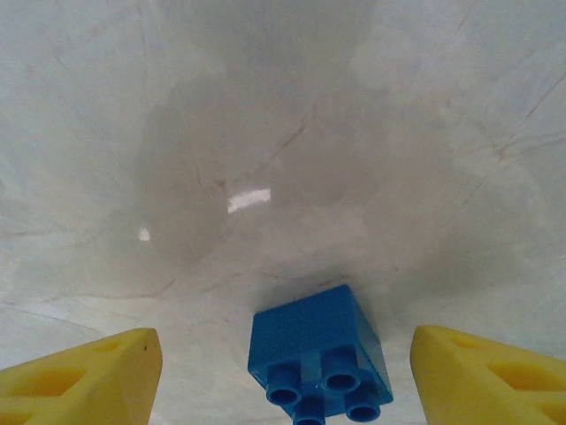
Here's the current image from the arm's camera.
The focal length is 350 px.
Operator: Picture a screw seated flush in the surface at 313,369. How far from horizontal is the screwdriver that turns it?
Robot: about 86 deg
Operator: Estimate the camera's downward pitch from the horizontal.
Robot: about 57 deg
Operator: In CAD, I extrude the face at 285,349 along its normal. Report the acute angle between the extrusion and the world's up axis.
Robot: about 86 deg
